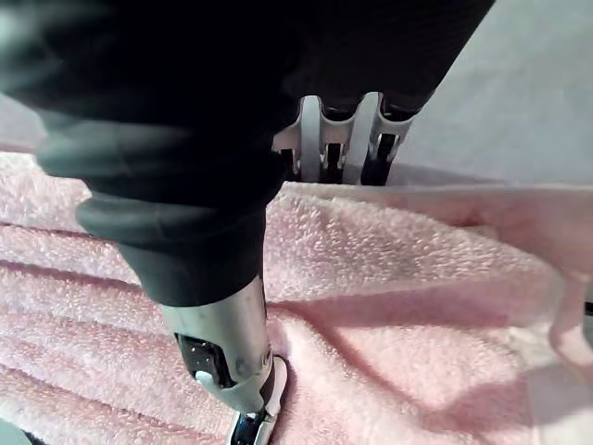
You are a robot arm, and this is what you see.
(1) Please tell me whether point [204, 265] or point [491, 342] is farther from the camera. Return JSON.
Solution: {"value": "point [491, 342]"}
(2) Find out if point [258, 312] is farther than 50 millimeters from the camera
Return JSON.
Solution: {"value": true}
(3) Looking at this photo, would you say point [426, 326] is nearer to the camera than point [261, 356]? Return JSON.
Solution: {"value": false}
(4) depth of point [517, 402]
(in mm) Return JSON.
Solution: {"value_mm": 141}
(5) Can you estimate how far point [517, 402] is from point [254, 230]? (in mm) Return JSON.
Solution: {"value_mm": 170}
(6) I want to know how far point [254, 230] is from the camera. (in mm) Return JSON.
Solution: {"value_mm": 69}
